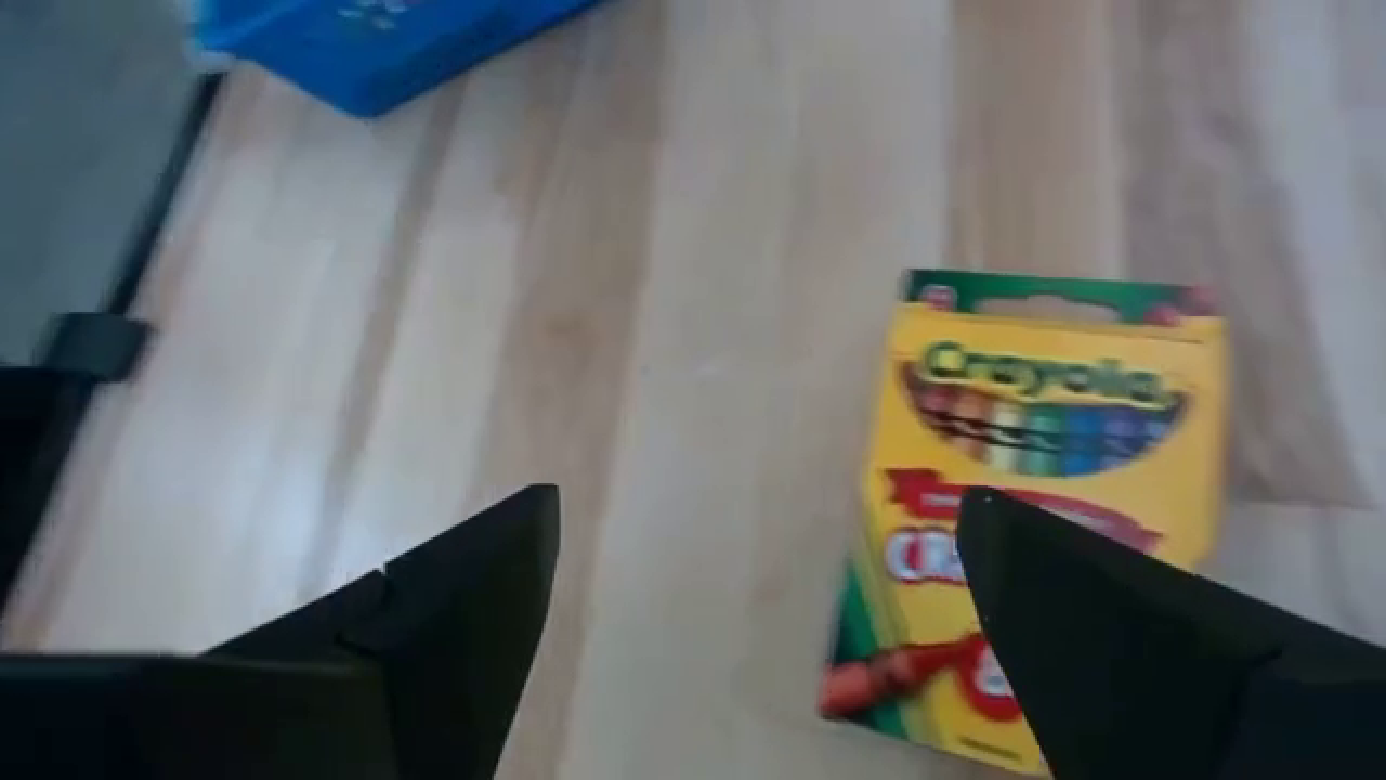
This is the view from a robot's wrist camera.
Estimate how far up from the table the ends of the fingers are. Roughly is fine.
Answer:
The drop is 0.07 m.
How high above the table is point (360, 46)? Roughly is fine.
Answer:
It's 0.03 m up.
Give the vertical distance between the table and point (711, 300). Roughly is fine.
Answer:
Its height is 0.00 m.
